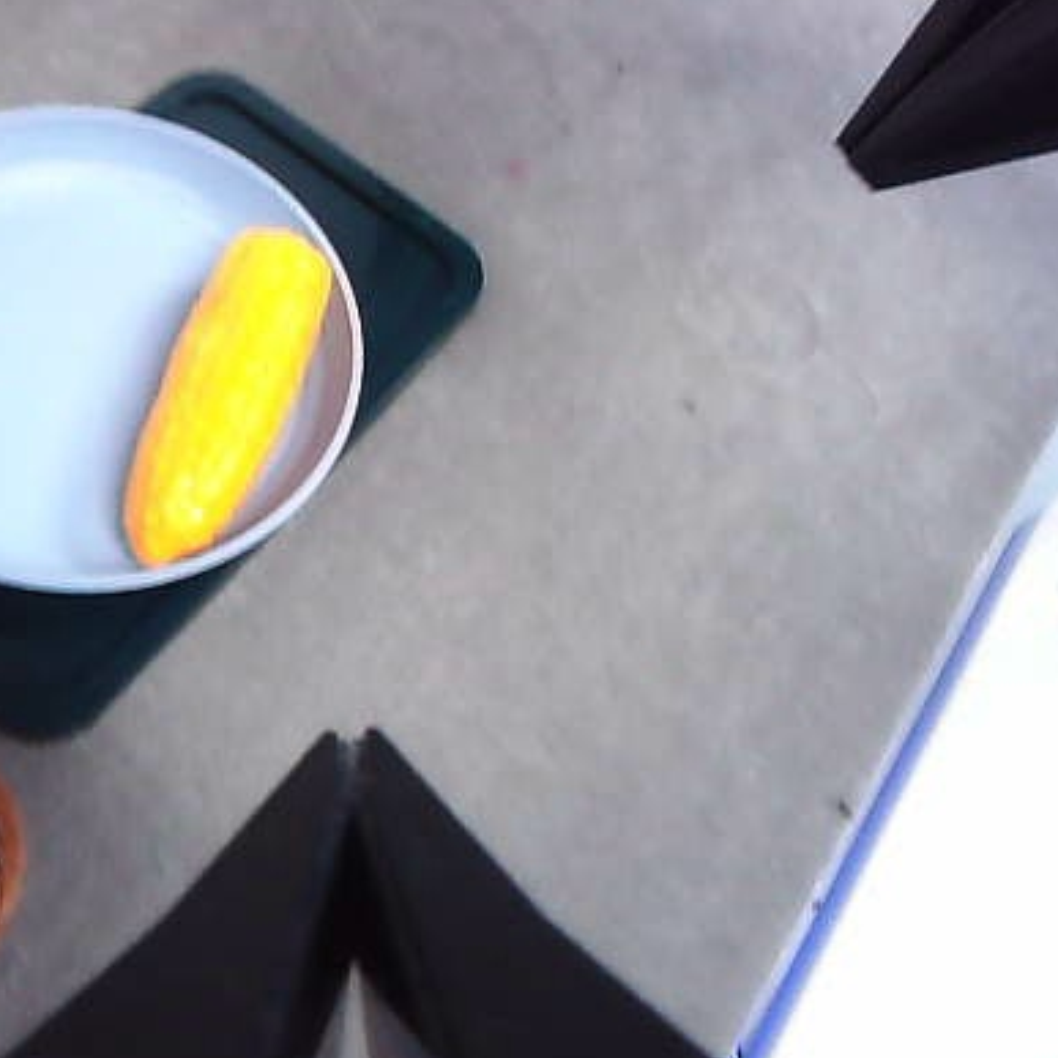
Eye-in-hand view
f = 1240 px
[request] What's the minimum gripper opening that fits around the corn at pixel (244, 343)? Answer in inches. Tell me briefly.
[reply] The corn at pixel (244, 343) is approximately 1.8 in in width.
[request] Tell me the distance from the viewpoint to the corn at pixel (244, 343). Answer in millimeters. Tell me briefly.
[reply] The distance between the lens and the corn at pixel (244, 343) is 452 mm.
